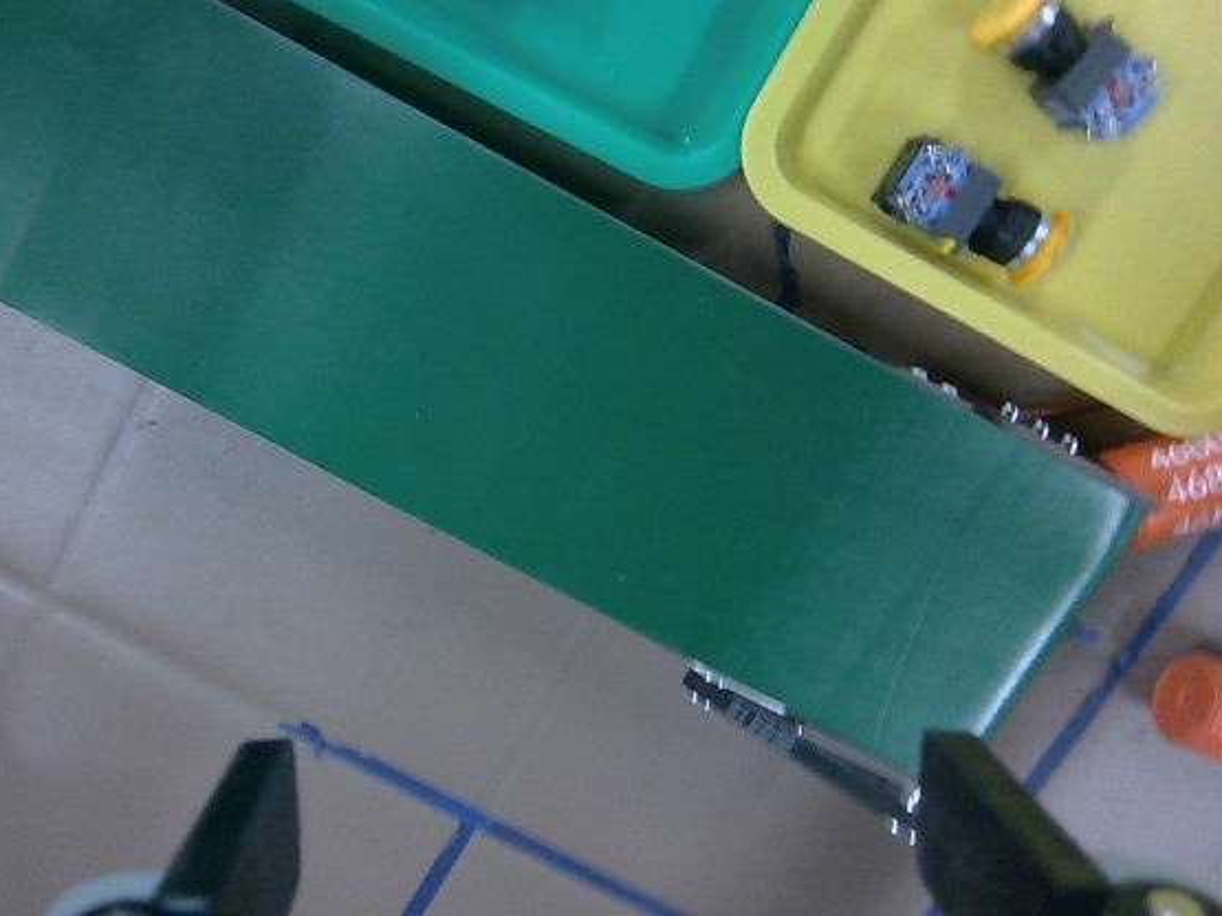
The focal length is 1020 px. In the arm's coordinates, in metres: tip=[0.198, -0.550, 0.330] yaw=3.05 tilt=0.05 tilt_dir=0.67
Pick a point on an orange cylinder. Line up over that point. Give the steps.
Orange cylinder: pixel (1190, 694)
Where the gripper would land: (581, 449)
Error right in the image ≈ 0.287 m
Error up in the image ≈ -0.132 m
Image right, in the arm's axes = (cos(yaw), sin(yaw)) = (cos(3.05), sin(3.05)) = (-0.996, 0.091)
Image up, in the arm's axes = (-sin(yaw), cos(yaw)) = (-0.091, -0.996)
Move = error right × image right + error up × image up = 0.287 × (-0.996, 0.091) + (-0.132) × (-0.091, -0.996) = (-0.274, 0.158) m
New position = tip + move = (0.198, -0.550) + (-0.274, 0.158) = (-0.076, -0.392) m
Length of the move = √((-0.274)² + 0.158²) = 0.316 m
Lined up to begin with (within 0.02 m)? 0.316 ≥ 0.02, so no
